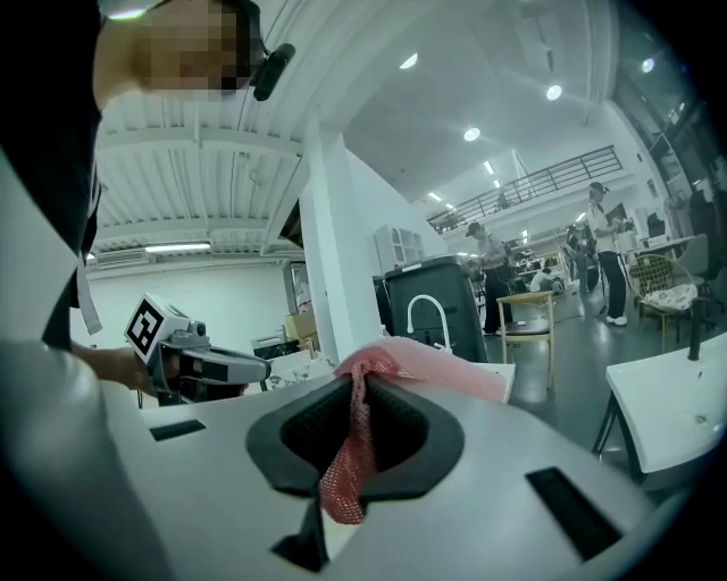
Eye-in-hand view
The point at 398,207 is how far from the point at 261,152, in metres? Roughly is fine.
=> It's about 2.56 metres.
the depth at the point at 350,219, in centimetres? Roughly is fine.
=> About 111 centimetres.
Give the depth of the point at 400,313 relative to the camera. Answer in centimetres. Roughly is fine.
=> That's 119 centimetres.
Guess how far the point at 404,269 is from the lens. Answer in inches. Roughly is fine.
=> Looks like 42 inches.
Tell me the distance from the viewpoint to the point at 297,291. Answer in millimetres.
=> Somewhere near 2646 millimetres.
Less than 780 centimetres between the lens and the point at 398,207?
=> yes
